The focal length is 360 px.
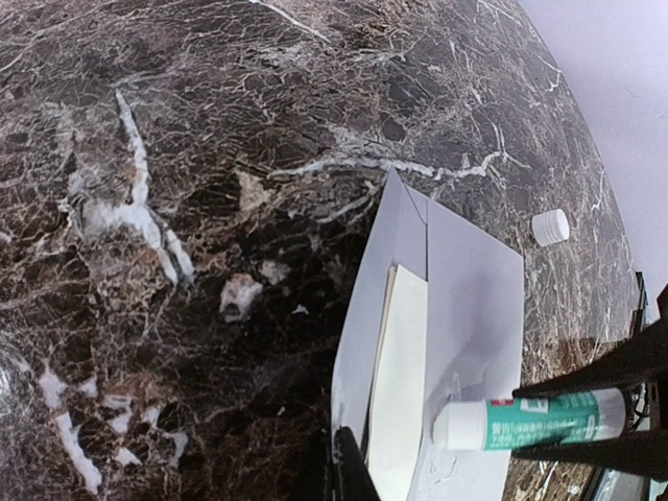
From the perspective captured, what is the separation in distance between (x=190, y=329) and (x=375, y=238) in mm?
81

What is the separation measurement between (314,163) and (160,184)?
0.199 feet

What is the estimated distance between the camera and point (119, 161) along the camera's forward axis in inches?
3.90

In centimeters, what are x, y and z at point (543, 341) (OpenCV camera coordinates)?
(15.2, 6.2, 21.3)

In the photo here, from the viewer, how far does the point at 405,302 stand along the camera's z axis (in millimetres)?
146

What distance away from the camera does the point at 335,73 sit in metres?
0.157

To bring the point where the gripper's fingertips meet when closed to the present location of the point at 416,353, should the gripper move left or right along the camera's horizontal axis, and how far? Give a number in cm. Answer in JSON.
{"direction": "right", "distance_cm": 3.6}

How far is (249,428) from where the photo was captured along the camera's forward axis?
10.4 centimetres

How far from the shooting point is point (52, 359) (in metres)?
0.078

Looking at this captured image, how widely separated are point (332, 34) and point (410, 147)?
0.237ft

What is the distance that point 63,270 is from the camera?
3.32 inches

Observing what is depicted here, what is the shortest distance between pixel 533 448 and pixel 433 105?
186 mm

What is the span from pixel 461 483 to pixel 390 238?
129 mm

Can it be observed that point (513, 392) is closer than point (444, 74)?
Yes

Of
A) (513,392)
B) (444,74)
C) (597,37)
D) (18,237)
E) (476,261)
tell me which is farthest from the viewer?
(597,37)

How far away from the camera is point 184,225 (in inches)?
4.22

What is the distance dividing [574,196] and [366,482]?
14.57 inches

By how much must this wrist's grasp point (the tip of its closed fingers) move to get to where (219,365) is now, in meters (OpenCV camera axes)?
(-0.035, -0.019, 0.012)

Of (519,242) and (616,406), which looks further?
(519,242)

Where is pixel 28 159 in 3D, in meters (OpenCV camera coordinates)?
(-0.092, -0.029, 0.082)

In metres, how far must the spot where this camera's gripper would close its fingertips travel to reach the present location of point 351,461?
0.021

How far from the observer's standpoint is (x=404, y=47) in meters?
0.195

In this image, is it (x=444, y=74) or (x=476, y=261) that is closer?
(x=476, y=261)

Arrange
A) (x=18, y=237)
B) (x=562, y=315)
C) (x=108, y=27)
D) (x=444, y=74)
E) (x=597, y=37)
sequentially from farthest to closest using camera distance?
1. (x=597, y=37)
2. (x=562, y=315)
3. (x=444, y=74)
4. (x=108, y=27)
5. (x=18, y=237)

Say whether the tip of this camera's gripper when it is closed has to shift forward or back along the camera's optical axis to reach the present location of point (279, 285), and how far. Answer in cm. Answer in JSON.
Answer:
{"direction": "forward", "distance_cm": 2.8}

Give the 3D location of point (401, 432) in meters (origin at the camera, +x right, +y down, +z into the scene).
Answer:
(0.031, 0.073, 0.130)

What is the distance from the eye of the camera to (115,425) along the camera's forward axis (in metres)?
0.083
